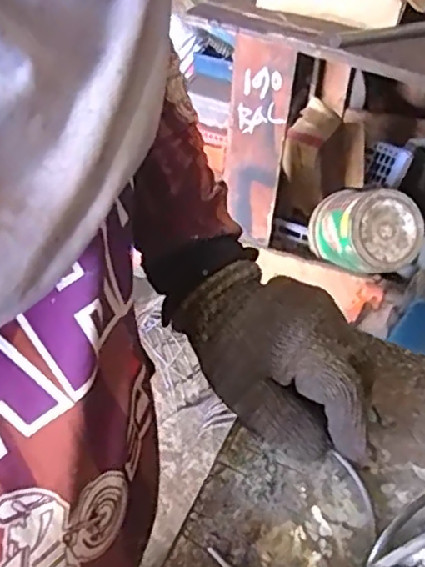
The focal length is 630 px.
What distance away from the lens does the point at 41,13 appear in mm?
197

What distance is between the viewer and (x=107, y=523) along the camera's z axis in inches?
12.19

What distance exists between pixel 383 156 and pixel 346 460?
145.5cm

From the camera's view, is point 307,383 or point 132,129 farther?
point 307,383

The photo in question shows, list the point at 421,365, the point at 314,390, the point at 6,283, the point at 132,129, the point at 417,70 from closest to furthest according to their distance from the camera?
the point at 6,283, the point at 132,129, the point at 314,390, the point at 421,365, the point at 417,70

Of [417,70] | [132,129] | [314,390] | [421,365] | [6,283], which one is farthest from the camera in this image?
[417,70]

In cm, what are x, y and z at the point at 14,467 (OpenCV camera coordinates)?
(-8.3, 7.7, 27.0)

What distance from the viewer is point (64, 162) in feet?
0.720

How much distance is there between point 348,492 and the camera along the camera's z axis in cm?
39.7

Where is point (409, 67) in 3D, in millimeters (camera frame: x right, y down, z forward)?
(327, -358, 1030)

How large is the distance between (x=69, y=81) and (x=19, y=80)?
0.026 m

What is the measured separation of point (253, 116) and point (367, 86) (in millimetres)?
916

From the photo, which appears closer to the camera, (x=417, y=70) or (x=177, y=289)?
(x=177, y=289)

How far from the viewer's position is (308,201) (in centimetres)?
159.7

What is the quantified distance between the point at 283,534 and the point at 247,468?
0.147 ft

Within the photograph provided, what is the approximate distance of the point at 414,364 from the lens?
0.460 m

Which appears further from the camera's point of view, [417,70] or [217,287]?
[417,70]

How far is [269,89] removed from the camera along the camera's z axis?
3.857 feet

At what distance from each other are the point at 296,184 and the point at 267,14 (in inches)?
21.65

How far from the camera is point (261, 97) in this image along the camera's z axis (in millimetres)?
1198

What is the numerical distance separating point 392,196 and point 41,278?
47.26 inches

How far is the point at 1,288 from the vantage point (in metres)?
0.202

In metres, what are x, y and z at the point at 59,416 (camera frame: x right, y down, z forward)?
(-0.065, 0.057, 0.273)
